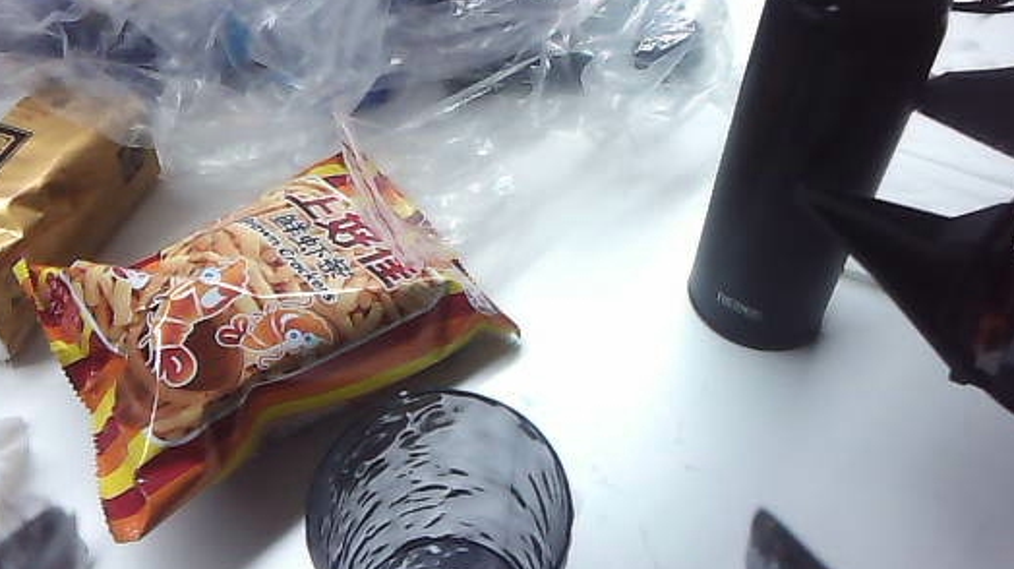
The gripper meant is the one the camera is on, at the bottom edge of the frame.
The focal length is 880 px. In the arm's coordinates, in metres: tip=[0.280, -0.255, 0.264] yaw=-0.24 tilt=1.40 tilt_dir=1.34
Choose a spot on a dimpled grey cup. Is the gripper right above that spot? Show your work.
Dimpled grey cup: at (440, 519)
Where the gripper would land: below the picture
Gap right in the picture ≈ -0.014 m
Gap up in the picture ≈ 0.123 m
Picture right, in the arm's axes = (cos(yaw), sin(yaw)) = (cos(-0.24), sin(-0.24)) = (0.971, -0.238)
Picture up, in the arm's axes = (-sin(yaw), cos(yaw)) = (0.238, 0.971)
Move = gap right × picture right + gap up × picture up = -0.014 × (0.971, -0.238) + 0.123 × (0.238, 0.971) = (0.016, 0.123) m
New position = tip + move = (0.280, -0.255) + (0.016, 0.123) = (0.296, -0.132) m
Length of the move = √(0.016² + 0.123²) = 0.124 m
Lined up (within 0.02 m)? 0.124 ≥ 0.02, so no
